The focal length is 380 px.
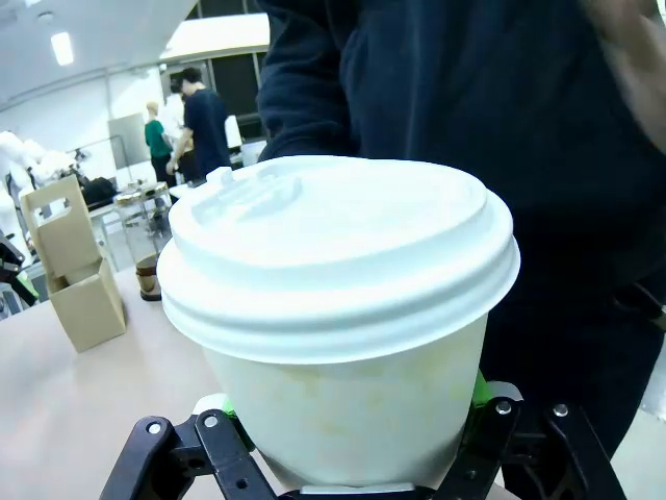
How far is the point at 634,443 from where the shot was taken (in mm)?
908

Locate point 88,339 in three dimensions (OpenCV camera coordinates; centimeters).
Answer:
(-33.2, 10.9, 43.2)

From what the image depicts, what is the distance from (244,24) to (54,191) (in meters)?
6.766

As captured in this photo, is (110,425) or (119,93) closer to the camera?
(110,425)

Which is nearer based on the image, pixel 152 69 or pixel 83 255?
pixel 83 255

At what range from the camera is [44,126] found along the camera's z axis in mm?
4582

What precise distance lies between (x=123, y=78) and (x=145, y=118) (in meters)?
0.825

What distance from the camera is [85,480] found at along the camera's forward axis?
226 millimetres

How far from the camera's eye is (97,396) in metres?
0.335

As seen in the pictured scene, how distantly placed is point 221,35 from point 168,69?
108.0 cm

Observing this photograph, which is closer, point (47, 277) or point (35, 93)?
point (47, 277)

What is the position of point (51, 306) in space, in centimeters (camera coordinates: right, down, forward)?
(-55.6, 9.5, 59.6)

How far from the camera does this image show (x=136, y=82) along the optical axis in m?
5.295

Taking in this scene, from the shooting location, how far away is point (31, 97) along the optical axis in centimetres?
430.2

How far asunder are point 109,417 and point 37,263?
1811mm

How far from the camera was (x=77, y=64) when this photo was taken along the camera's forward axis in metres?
3.956

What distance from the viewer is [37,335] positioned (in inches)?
19.13
